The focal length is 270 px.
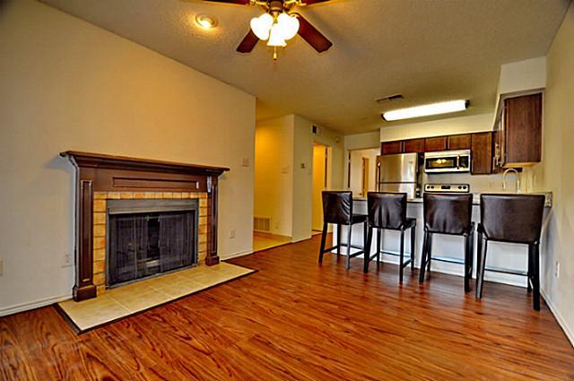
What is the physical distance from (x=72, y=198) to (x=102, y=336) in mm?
1290

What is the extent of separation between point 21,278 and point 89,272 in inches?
17.3

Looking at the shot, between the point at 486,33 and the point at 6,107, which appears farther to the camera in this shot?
the point at 486,33

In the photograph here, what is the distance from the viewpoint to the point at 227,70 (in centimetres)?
339

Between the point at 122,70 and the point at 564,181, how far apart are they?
4111 mm

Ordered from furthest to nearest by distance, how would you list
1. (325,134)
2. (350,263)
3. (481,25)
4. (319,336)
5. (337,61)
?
1. (325,134)
2. (350,263)
3. (337,61)
4. (481,25)
5. (319,336)

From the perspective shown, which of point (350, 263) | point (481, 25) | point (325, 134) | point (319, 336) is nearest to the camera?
point (319, 336)

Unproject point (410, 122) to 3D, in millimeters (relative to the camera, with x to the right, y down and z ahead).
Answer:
(2583, -1428, 5645)

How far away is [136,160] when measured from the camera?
8.71ft

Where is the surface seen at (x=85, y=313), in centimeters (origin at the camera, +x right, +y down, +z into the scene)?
(-161, 98, 215)

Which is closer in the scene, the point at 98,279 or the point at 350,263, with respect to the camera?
the point at 98,279

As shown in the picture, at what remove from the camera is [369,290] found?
9.23ft

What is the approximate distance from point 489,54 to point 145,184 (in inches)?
155

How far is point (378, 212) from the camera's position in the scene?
11.1ft

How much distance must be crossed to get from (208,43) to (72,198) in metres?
1.98

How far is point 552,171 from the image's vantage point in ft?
8.05

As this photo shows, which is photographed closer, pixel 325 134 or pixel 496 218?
pixel 496 218

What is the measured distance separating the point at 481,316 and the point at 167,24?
379 centimetres

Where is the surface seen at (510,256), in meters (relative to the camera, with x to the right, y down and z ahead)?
(2.49, 0.74, 3.00)

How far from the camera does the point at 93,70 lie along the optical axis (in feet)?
8.39

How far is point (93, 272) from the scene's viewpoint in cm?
249

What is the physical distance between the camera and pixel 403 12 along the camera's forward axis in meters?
2.25

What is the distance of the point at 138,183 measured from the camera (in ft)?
9.26
